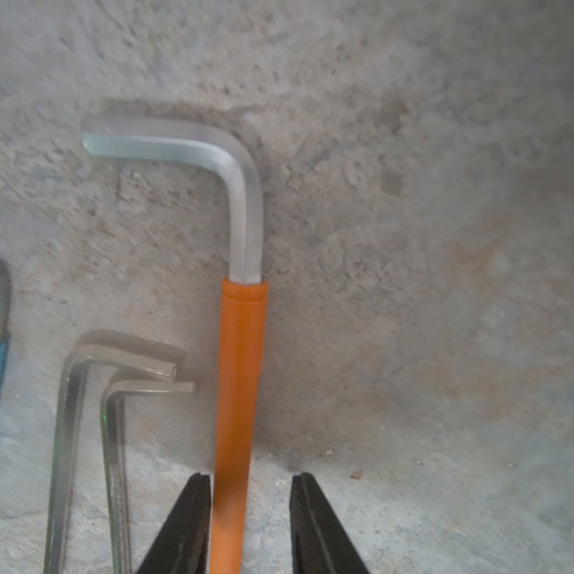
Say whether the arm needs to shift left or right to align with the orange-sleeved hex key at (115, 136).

left

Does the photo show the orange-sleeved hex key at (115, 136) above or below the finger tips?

above

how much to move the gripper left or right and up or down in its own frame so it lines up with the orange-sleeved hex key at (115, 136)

left by 0.03 metres; up by 0.09 metres

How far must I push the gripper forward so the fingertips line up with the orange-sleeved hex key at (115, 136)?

approximately 0.02 metres

